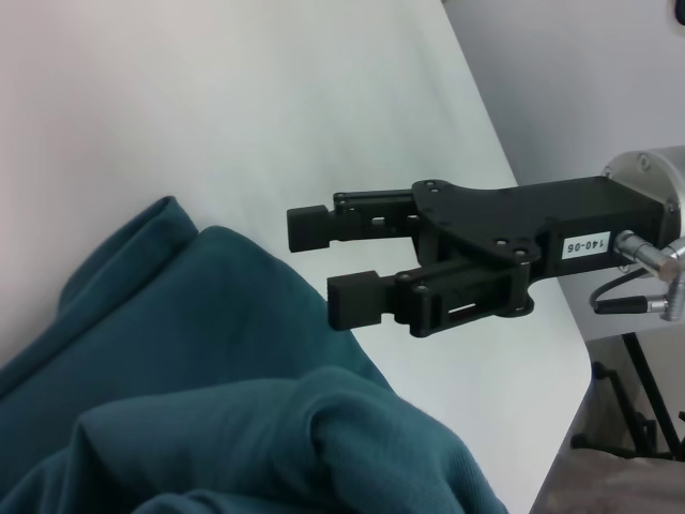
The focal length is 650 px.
- How far is the shirt located at (214, 353) from me, looking through this camera?
[A] 11.9 in
[B] 5.5 in
[C] 25.7 in
- A
- Give an estimate of the distance between the point at (508, 101) and the shirt located at (214, 353).
[A] 17.5 in
[B] 30.0 in
- A
- Give me the depth of the point at (516, 211).
[A] 10.6 in
[B] 5.3 in
- A
- Need the farther of the point at (56, 417) and the point at (508, 101) from the camera.
[A] the point at (508, 101)
[B] the point at (56, 417)
- A
- What's the distance to the point at (70, 347) from the camera position?
[A] 9.8 in
[B] 14.3 in
- A
- How far back from the lens is the point at (18, 31)?
[A] 23.5 in
[B] 11.4 in
- B
- Which of these is closer to the viewer: the point at (659, 248) or the point at (563, 494)?
[A] the point at (563, 494)
[B] the point at (659, 248)
- B
- How far would I have to move to get from the point at (56, 417) to the point at (18, 31) in a straight line?
[A] 70.6 in
[B] 32.2 in
[C] 6.7 in
[D] 14.7 in
- C
